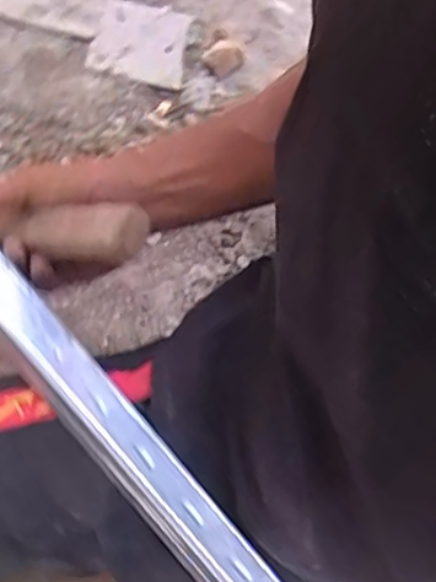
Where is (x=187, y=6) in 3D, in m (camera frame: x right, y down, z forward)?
(-0.052, -0.472, 1.254)

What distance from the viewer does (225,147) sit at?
503 mm

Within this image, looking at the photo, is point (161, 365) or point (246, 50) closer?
point (161, 365)

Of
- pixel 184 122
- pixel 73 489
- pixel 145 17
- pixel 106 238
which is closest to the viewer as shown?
pixel 106 238

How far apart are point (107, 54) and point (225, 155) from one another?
0.761 m

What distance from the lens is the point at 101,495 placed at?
0.494 meters

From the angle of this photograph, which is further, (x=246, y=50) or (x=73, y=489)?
(x=246, y=50)

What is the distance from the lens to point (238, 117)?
51.1 cm

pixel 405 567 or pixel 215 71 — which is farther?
pixel 215 71

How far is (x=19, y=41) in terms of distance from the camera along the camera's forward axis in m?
1.155

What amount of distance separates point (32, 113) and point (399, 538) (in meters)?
0.925

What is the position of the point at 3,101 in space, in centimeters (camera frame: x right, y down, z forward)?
(-32.1, -28.0, 110.1)

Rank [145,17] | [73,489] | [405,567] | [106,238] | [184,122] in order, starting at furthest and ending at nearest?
[145,17], [184,122], [73,489], [106,238], [405,567]

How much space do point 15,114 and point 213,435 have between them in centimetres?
76.9

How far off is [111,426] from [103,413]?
1.0 cm

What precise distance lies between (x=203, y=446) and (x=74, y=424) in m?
0.091

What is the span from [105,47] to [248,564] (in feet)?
3.117

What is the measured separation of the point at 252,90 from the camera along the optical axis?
3.921 feet

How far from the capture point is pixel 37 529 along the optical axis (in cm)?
50.5

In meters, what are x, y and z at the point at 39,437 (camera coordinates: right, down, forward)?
(-0.129, 0.106, 0.509)

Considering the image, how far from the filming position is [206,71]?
3.860 feet

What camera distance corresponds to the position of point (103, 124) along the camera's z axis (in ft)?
3.705

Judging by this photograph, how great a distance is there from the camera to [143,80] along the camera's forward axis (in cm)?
117.0
